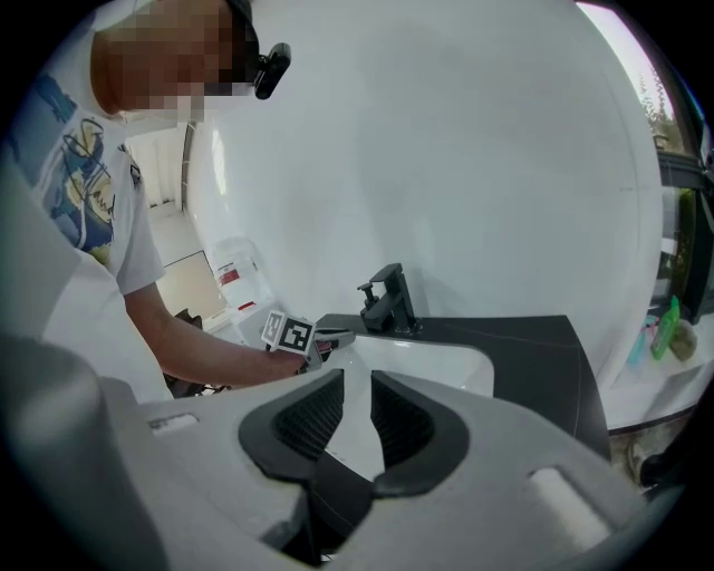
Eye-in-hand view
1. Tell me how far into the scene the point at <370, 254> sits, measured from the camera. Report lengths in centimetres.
Roughly 48.5 centimetres from the viewpoint.
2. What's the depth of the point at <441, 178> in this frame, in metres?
About 0.300 metres from the camera.
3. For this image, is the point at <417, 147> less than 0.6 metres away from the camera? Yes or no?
Yes
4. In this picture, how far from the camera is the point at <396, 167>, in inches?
Approximately 13.3 inches.
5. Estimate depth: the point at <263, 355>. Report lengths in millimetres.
It's about 281 millimetres away.
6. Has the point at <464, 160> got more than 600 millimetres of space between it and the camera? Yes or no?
No
